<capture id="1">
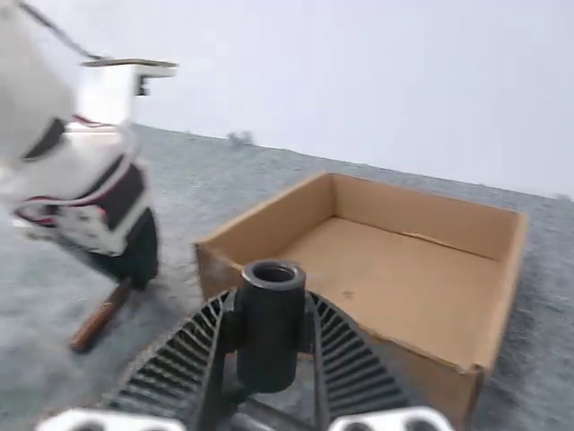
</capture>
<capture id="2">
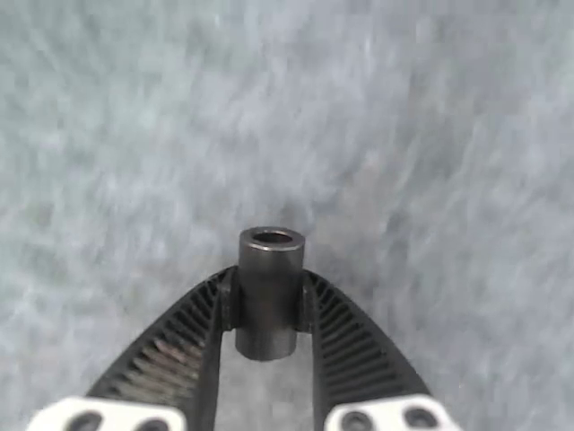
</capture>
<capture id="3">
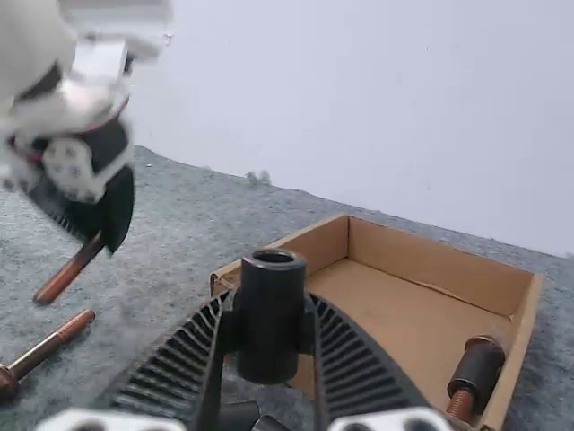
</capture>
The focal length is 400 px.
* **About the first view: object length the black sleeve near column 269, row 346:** 39mm.
